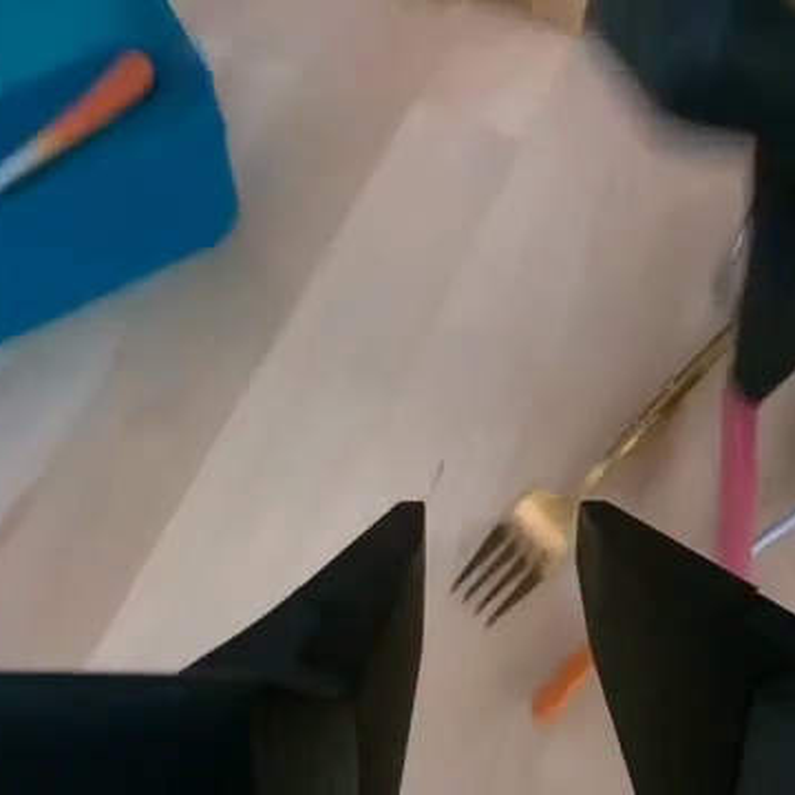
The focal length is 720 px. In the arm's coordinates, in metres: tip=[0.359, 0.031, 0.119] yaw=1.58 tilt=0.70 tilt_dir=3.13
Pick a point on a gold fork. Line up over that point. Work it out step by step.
Gold fork: at (522, 553)
Where the gripper would land: (459, 602)
Offset right in the picture ≈ 0.021 m
Offset up in the picture ≈ 0.015 m
Picture right, in the arm's axes = (cos(yaw), sin(yaw)) = (cos(1.58), sin(1.58)) = (-0.009, 1.000)
Picture up, in the arm's axes = (-sin(yaw), cos(yaw)) = (-1.000, -0.009)
Move = offset right × picture right + offset up × picture up = 0.021 × (-0.009, 1.000) + 0.015 × (-1.000, -0.009) = (-0.015, 0.021) m
New position = tip + move = (0.359, 0.031) + (-0.015, 0.021) = (0.344, 0.052) m
Length of the move = √((-0.015)² + 0.021²) = 0.026 m
Lined up before the move (within 0.02 m)? 0.026 ≥ 0.02, so no
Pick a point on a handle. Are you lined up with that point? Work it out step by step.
Handle: at (663, 407)
Where the gripper would land: (459, 602)
Offset right in the picture ≈ 0.072 m
Offset up in the picture ≈ 0.065 m
Picture right, in the arm's axes = (cos(yaw), sin(yaw)) = (cos(1.58), sin(1.58)) = (-0.009, 1.000)
Picture up, in the arm's axes = (-sin(yaw), cos(yaw)) = (-1.000, -0.009)
Move = offset right × picture right + offset up × picture up = 0.072 × (-0.009, 1.000) + 0.065 × (-1.000, -0.009) = (-0.066, 0.071) m
New position = tip + move = (0.359, 0.031) + (-0.066, 0.071) = (0.293, 0.102) m
Length of the move = √((-0.066)² + 0.071²) = 0.097 m
Lined up (within 0.02 m)? 0.097 ≥ 0.02, so no
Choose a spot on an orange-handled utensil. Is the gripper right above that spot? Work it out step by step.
Orange-handled utensil: at (120, 89)
Where the gripper would land: (459, 602)
Offset right in the picture ≈ -0.132 m
Offset up in the picture ≈ 0.196 m
Picture right, in the arm's axes = (cos(yaw), sin(yaw)) = (cos(1.58), sin(1.58)) = (-0.009, 1.000)
Picture up, in the arm's axes = (-sin(yaw), cos(yaw)) = (-1.000, -0.009)
Move = offset right × picture right + offset up × picture up = -0.132 × (-0.009, 1.000) + 0.196 × (-1.000, -0.009) = (-0.195, -0.134) m
New position = tip + move = (0.359, 0.031) + (-0.195, -0.134) = (0.164, -0.103) m
Length of the move = √((-0.195)² + (-0.134)²) = 0.237 m
Lined up (within 0.02 m)? 0.237 ≥ 0.02, so no
